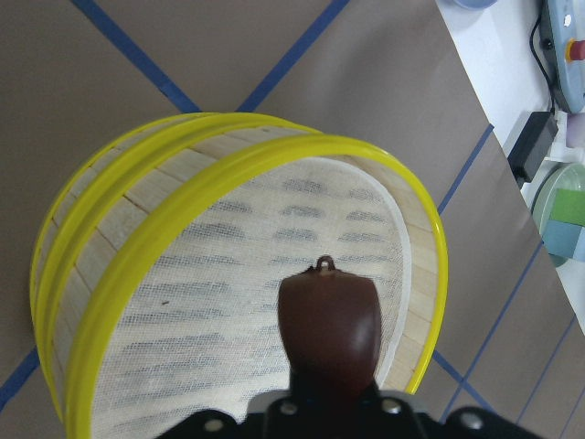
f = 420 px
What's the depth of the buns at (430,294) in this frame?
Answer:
I don't see the buns anywhere in the frame.
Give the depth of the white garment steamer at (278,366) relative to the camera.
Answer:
There isn't a white garment steamer in this view.
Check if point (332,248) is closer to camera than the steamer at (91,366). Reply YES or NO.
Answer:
NO.
